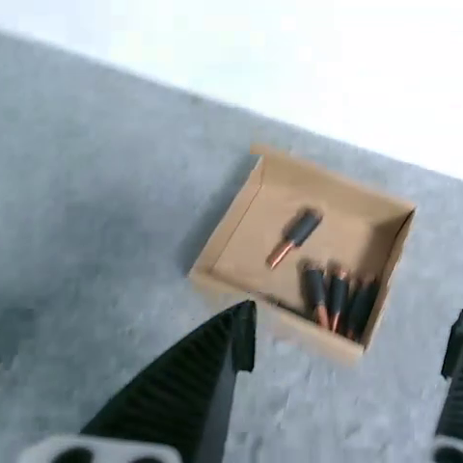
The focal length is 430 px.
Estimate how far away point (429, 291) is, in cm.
41.3
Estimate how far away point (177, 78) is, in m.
0.521
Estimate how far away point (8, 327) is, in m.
0.364
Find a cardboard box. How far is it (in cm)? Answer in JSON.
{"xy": [361, 233], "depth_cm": 43.4}
